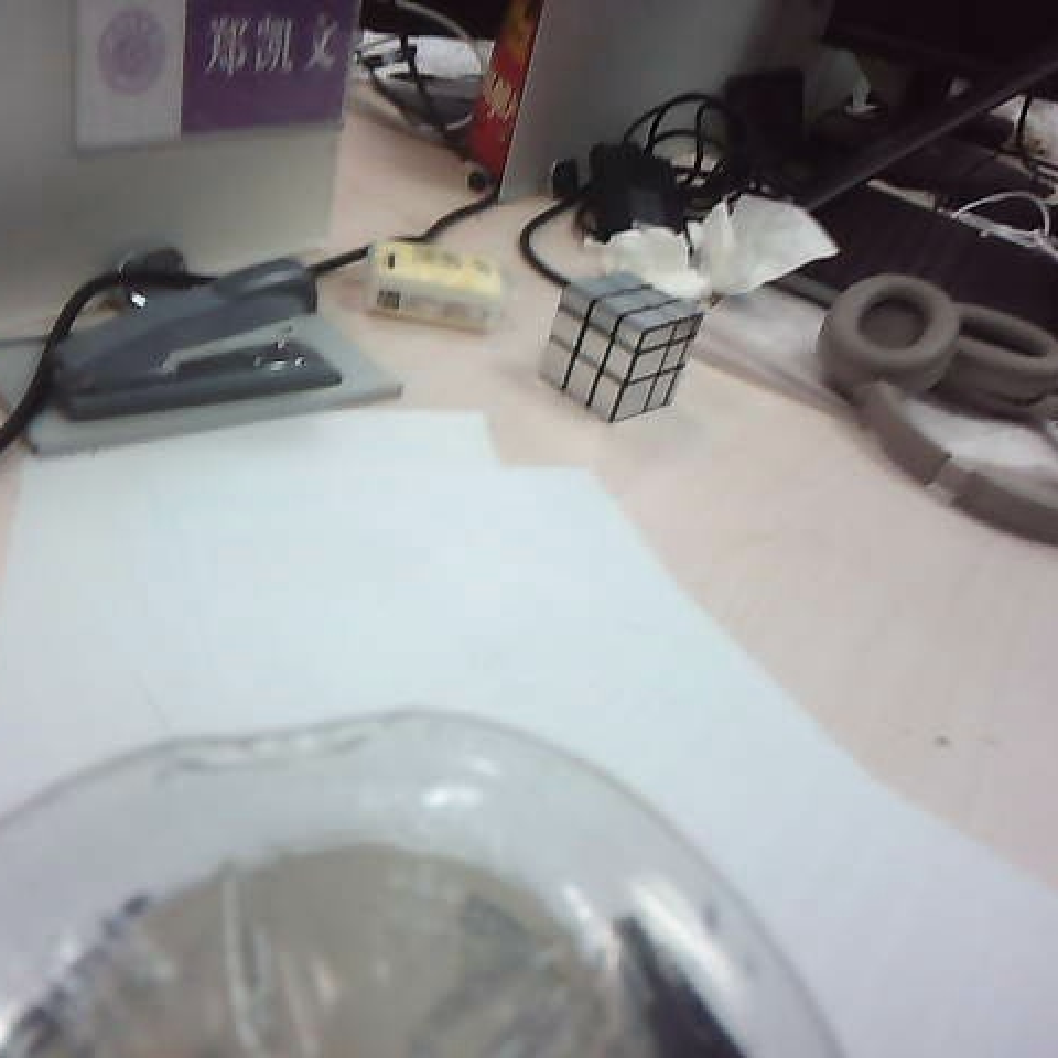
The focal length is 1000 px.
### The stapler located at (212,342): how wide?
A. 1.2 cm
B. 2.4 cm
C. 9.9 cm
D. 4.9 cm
D.

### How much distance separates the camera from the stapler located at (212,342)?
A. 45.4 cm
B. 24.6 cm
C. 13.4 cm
A.

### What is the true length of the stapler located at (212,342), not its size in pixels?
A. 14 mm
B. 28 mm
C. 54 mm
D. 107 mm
D.

